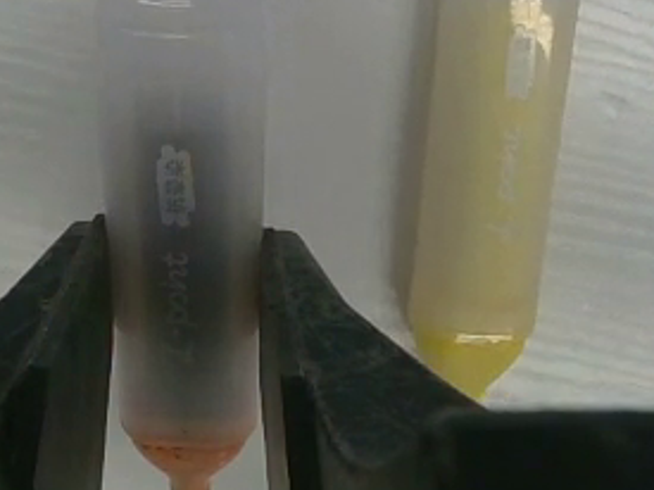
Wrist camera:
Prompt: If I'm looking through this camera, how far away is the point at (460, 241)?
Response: Approximately 17.3 centimetres.

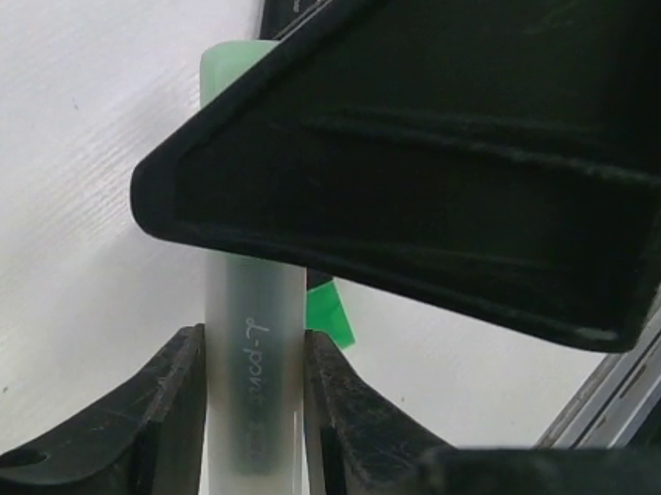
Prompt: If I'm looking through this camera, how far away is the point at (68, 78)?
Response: Approximately 25.6 centimetres.

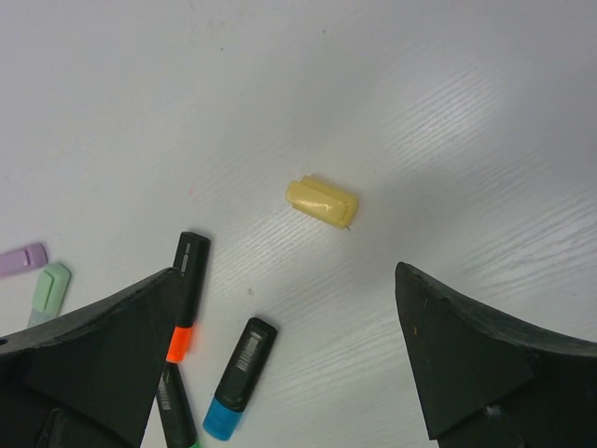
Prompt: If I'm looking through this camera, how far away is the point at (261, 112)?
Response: Approximately 26.1 centimetres.

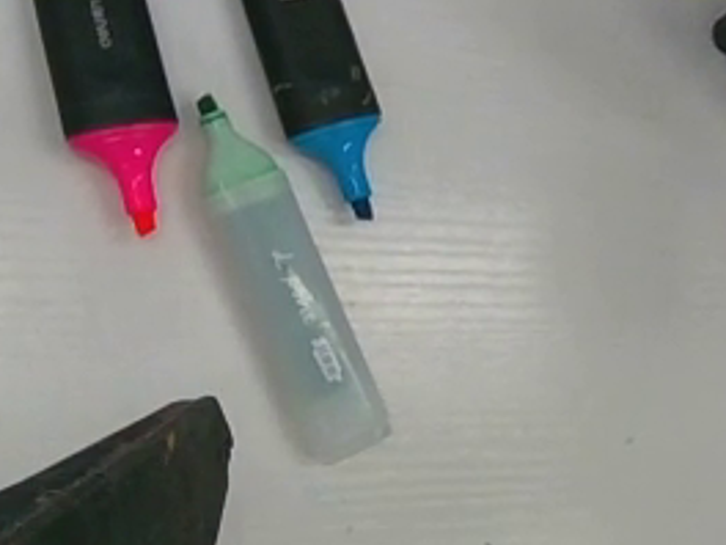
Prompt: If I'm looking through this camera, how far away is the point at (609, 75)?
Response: Approximately 33.9 centimetres.

